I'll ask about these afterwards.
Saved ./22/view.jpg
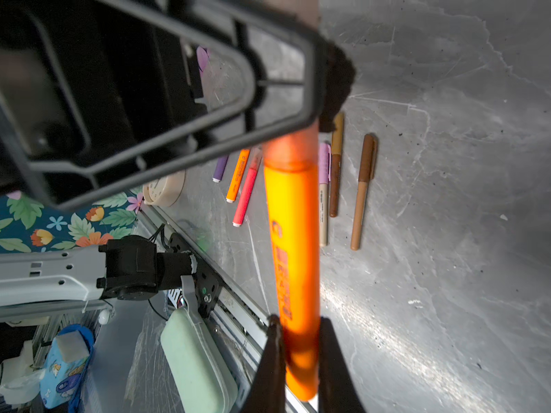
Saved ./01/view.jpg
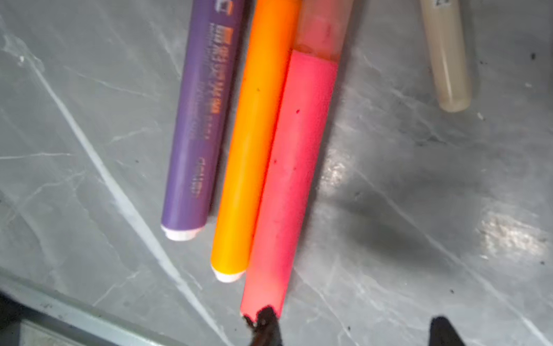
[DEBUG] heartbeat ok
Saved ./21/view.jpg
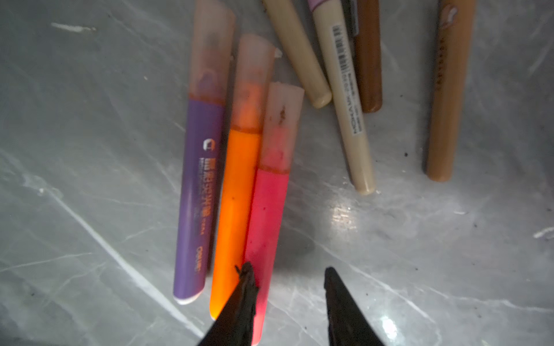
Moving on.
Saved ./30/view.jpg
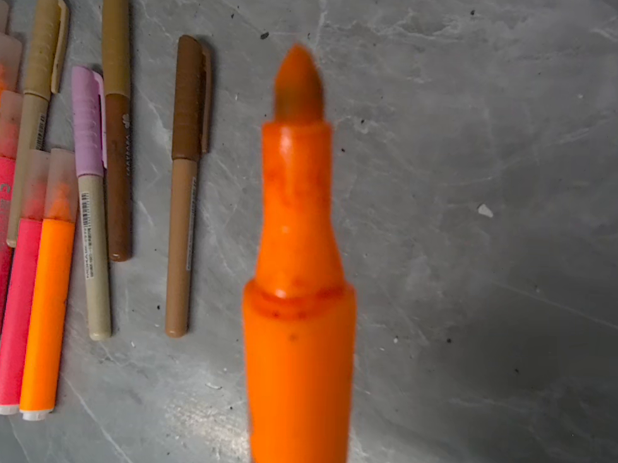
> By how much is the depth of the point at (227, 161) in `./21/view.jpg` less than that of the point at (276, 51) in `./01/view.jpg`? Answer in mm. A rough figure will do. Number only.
21
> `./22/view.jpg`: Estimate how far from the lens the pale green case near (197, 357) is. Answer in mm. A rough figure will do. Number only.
367
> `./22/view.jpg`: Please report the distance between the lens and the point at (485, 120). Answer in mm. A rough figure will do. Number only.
213
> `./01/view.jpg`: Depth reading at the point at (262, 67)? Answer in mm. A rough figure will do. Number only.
112
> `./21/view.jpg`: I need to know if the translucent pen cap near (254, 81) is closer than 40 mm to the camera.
no
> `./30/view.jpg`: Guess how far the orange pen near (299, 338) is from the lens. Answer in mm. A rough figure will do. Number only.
59
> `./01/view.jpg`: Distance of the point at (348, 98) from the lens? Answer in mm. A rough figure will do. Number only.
117
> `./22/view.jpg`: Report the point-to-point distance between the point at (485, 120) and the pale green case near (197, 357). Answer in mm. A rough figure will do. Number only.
465
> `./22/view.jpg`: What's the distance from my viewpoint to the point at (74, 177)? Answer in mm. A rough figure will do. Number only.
68
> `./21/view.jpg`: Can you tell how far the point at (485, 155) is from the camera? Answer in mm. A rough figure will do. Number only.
102
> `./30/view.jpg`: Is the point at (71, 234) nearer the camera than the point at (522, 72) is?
no
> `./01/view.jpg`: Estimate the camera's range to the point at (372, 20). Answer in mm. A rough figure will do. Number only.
106
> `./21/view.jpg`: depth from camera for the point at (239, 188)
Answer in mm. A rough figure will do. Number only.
89
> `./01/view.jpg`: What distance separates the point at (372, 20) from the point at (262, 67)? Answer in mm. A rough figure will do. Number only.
38
